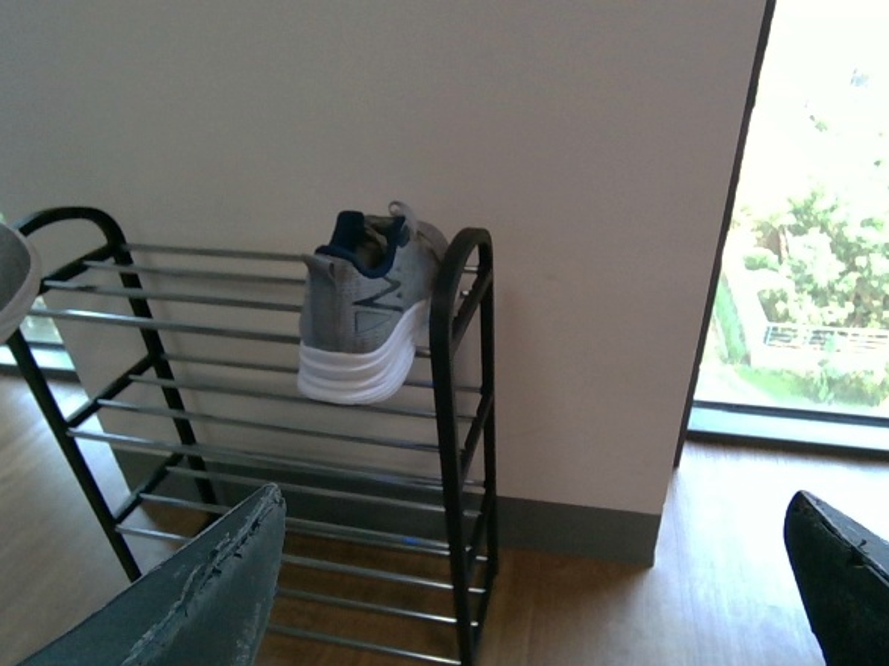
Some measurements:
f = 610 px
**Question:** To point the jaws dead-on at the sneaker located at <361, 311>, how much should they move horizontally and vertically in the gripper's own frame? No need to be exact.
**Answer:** Left by 11 cm; down by 13 cm.

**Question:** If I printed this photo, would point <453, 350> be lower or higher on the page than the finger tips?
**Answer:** Higher.

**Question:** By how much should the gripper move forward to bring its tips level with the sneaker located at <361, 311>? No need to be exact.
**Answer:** 36 cm.

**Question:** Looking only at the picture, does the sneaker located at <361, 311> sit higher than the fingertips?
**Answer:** Yes.

